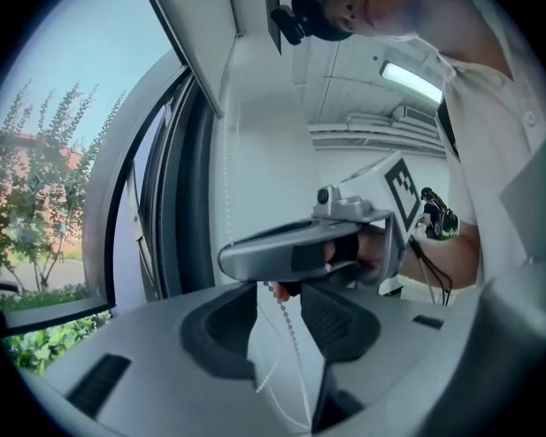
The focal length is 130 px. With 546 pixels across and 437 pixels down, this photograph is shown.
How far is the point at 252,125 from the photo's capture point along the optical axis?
0.274 m

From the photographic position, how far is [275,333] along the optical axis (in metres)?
0.208

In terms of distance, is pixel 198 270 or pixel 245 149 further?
pixel 245 149

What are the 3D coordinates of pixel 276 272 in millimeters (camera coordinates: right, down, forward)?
(3, 43, 100)

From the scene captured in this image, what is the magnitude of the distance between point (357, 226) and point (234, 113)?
0.376 m

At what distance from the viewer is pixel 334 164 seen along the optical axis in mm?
1807

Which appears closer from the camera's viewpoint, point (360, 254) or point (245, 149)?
point (360, 254)

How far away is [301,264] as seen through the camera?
0.322 ft

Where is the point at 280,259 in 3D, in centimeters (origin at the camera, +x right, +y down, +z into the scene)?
(0.6, 3.1, 9.9)

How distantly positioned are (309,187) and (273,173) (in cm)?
7.3

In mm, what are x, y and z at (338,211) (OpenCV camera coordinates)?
(57, -6, 108)

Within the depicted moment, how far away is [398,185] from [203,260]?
0.279 metres

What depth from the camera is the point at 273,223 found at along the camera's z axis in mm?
238

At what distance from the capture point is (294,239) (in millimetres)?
99

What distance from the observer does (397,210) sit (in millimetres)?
87

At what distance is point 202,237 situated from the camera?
0.219 metres

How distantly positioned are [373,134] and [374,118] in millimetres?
243

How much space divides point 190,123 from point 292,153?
0.812ft

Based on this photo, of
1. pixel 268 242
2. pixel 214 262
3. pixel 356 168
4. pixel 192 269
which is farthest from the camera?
pixel 356 168

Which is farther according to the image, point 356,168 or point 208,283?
point 356,168

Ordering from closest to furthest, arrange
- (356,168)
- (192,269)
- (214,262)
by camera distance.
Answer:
(192,269) < (214,262) < (356,168)

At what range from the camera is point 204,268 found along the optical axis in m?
0.208

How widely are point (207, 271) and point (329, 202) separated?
221mm
